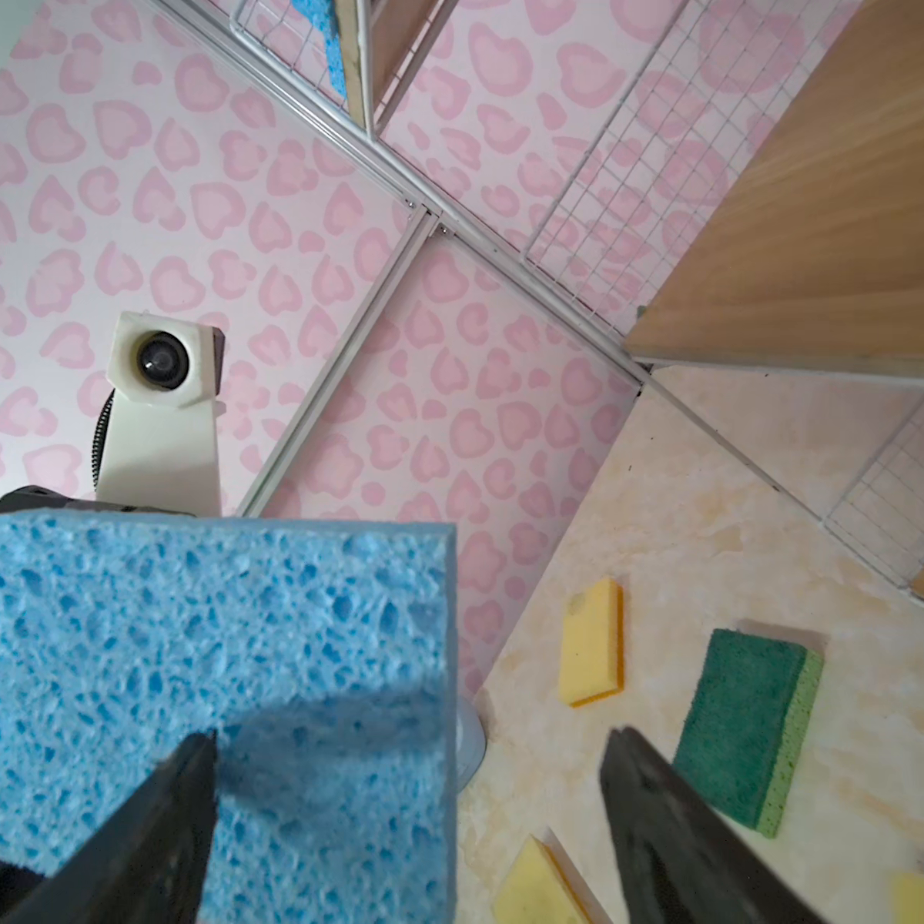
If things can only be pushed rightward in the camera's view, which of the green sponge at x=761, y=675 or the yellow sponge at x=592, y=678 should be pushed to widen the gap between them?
the green sponge
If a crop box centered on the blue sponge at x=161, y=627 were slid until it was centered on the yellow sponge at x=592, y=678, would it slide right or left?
right
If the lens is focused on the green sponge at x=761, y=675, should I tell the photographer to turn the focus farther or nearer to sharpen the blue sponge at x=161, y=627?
nearer
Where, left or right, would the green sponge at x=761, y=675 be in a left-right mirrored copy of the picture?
left
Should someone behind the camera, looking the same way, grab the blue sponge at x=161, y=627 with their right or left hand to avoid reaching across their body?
left
